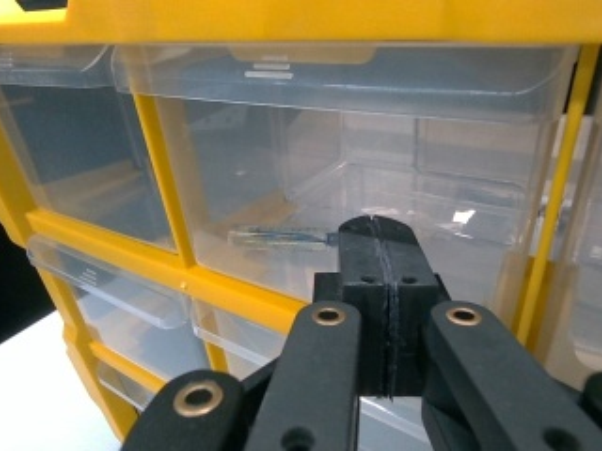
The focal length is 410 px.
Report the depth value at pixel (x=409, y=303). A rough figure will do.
Approx. 0.08 metres.

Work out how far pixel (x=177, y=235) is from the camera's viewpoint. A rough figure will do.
Approx. 0.16 metres.

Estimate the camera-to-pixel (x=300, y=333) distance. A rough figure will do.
Approx. 0.07 metres.

